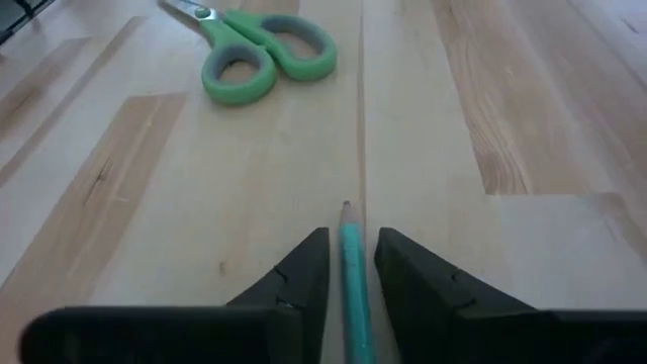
[request] Estimate the straight-line distance from the gripper tips to the teal pen. Use centimeters. Roughly is fine. Tell me briefly.
[reply] The teal pen is located 3 centimeters from the end effector's fingertips.
